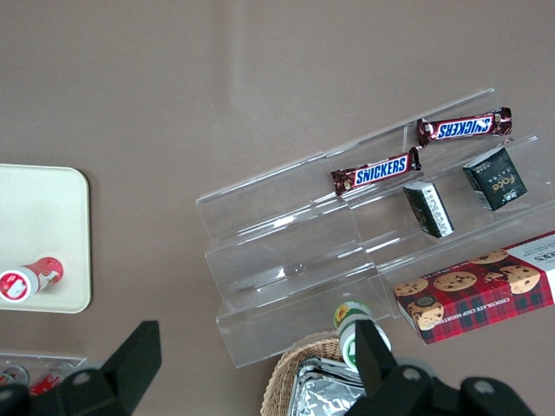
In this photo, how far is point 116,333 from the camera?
2.029ft

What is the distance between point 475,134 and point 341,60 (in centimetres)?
23.8

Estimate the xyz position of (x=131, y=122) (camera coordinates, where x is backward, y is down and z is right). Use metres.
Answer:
(-0.572, -0.137, -0.250)

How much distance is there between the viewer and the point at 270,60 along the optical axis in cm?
55.8

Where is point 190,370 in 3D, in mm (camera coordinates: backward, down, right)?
(-627, 300, -167)

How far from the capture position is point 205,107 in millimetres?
568

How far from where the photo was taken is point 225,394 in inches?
24.75

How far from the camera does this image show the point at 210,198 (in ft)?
1.908

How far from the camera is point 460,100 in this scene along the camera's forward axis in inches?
22.14

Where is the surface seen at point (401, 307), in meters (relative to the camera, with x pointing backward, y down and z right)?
(-0.461, 0.136, 0.159)

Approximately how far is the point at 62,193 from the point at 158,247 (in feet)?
0.600

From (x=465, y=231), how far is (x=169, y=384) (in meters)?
0.582

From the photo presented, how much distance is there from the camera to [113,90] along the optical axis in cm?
56.6

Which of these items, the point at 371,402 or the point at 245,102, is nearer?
the point at 371,402

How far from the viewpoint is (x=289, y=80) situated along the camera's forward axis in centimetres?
56.2

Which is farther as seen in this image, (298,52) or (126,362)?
(298,52)

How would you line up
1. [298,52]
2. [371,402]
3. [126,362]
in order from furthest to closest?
[298,52] → [126,362] → [371,402]

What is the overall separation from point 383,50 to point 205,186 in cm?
36.6

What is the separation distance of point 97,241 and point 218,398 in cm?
35.5

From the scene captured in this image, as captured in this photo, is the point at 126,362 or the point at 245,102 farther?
the point at 245,102

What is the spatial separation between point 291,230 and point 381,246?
15.8 centimetres

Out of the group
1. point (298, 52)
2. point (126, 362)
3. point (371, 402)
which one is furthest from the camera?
point (298, 52)

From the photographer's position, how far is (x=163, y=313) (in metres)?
0.612
